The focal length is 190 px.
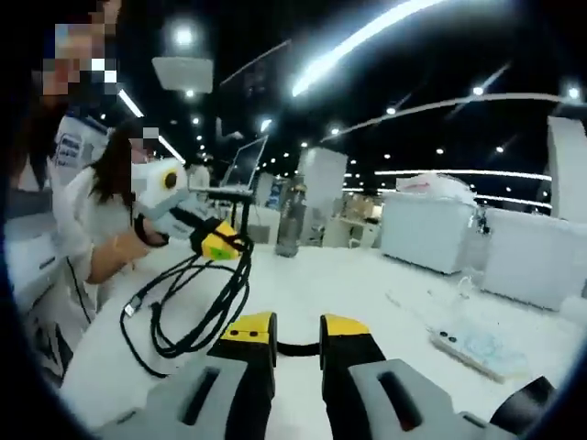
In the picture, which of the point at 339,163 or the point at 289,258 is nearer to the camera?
the point at 289,258

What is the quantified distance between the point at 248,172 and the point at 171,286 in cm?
65.1

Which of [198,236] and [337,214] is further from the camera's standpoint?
[337,214]

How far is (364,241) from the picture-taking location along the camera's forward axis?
3.09 meters

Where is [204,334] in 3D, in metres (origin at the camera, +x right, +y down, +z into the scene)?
(-0.116, 0.133, 0.175)

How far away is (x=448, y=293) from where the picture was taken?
1.199ft

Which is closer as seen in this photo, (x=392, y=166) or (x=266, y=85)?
(x=266, y=85)

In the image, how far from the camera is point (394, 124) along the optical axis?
3396 millimetres

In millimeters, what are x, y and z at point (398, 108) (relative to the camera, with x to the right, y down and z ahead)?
(1690, -1987, 2729)

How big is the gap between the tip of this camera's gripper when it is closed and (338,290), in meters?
0.28

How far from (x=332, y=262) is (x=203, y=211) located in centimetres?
44.3

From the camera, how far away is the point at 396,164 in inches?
191.67

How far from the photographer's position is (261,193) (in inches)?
224.81

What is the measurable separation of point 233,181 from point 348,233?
324.4cm

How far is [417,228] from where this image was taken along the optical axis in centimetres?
65.0

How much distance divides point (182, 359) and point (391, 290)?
1.381ft

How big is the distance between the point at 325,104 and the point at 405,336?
397.5 cm

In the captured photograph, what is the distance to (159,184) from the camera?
0.647 ft

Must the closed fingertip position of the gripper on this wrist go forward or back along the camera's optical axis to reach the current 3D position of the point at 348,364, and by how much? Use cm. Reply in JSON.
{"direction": "back", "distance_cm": 7.1}

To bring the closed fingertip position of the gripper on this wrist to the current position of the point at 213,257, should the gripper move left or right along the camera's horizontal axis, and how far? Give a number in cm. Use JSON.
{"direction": "left", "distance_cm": 12.5}

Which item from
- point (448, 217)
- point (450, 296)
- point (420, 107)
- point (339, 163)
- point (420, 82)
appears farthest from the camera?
point (339, 163)

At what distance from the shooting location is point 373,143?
4.57 metres

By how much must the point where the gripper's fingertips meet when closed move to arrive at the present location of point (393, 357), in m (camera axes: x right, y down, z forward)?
(0.097, 0.108, 0.042)

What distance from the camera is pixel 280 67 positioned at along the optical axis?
63.6 centimetres

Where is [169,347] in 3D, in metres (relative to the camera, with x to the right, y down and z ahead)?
(-0.134, 0.127, 0.126)

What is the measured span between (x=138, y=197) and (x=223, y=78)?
3.26 metres

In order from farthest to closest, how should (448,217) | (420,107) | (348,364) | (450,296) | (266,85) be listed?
(420,107) → (266,85) → (448,217) → (450,296) → (348,364)
